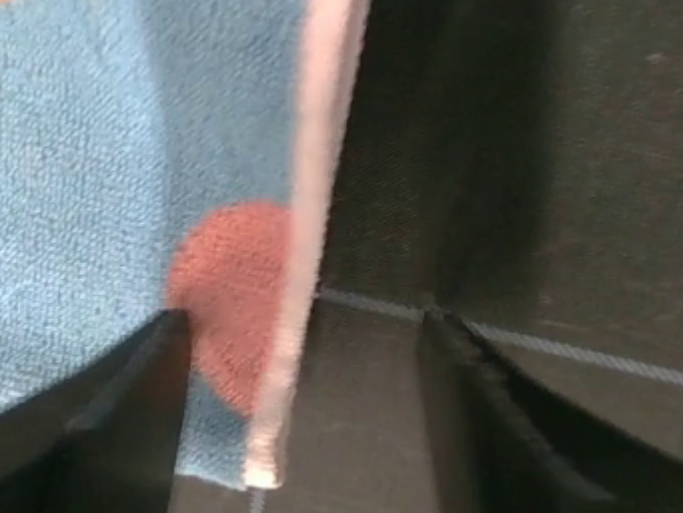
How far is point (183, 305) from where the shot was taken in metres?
0.14

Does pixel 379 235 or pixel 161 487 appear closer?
pixel 161 487

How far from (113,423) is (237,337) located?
4.4cm

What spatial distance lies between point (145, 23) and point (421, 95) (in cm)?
4.8

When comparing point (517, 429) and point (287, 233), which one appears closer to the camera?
point (517, 429)

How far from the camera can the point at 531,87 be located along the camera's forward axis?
0.437ft

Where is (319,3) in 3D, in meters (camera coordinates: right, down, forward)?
(-0.003, -0.037, 0.113)

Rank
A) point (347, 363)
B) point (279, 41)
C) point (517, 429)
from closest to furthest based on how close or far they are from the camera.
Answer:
point (517, 429)
point (279, 41)
point (347, 363)

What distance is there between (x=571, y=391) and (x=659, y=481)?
8.4cm

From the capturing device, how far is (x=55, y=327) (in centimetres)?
14.8

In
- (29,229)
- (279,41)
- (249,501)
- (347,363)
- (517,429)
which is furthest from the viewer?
(249,501)

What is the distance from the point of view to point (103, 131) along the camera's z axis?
13.2 centimetres

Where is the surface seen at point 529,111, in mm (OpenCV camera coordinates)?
(32, -25, 135)

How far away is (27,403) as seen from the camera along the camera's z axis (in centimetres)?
9.6

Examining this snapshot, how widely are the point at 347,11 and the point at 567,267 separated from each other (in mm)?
65

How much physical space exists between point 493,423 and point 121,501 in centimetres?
5.1

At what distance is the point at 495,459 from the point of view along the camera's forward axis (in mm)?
102

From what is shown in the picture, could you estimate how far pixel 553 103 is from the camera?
13.4cm

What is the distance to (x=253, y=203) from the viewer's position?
131 millimetres

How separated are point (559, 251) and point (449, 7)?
49mm

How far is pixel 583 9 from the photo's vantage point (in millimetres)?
126

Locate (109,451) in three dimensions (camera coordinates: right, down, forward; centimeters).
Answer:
(-2.9, 2.4, 9.7)

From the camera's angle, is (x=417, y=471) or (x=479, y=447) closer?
(x=479, y=447)
